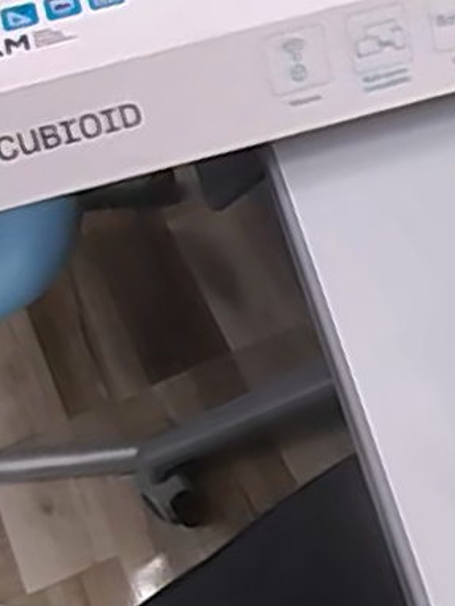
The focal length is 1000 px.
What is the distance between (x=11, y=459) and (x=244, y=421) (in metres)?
0.273

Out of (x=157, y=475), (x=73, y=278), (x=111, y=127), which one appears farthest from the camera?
(x=73, y=278)

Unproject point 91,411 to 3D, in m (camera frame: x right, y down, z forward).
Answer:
(-0.151, 0.121, 1.109)

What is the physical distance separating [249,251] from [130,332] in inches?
7.00

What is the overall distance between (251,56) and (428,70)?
83 millimetres

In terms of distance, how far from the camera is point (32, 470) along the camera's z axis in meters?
1.052

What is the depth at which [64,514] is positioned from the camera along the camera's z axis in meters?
1.041

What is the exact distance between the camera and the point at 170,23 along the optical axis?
44.3 centimetres

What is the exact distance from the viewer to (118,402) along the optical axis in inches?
43.72

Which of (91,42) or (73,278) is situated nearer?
(91,42)

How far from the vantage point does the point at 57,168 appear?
445 mm

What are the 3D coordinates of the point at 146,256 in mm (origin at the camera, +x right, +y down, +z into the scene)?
(-97, -56, 1203)

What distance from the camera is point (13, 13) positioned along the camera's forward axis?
459 millimetres

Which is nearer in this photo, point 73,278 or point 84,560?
point 84,560

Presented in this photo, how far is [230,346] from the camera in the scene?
45.99 inches

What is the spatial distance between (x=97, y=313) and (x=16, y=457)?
19.9 centimetres

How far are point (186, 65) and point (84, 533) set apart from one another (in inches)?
27.51

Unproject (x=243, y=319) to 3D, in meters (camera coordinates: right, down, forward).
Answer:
(0.019, 0.020, 1.184)

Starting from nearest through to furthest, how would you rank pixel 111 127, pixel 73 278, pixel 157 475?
pixel 111 127 → pixel 157 475 → pixel 73 278

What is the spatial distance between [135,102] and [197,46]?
0.036 m

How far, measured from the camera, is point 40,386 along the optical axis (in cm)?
113.0

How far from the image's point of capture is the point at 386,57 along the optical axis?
1.482 ft
